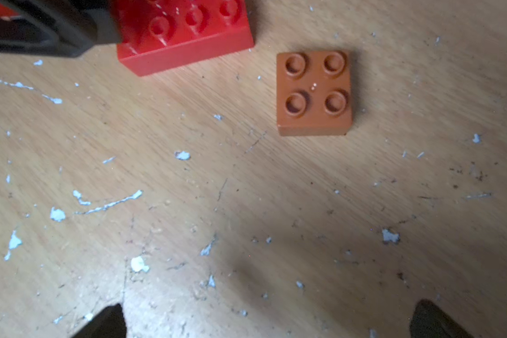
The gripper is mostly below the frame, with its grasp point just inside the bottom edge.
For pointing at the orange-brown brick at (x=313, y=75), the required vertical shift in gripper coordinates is up.
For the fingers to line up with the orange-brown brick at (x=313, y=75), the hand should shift 2.2 cm right.
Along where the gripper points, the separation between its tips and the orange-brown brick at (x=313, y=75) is 6.6 cm.
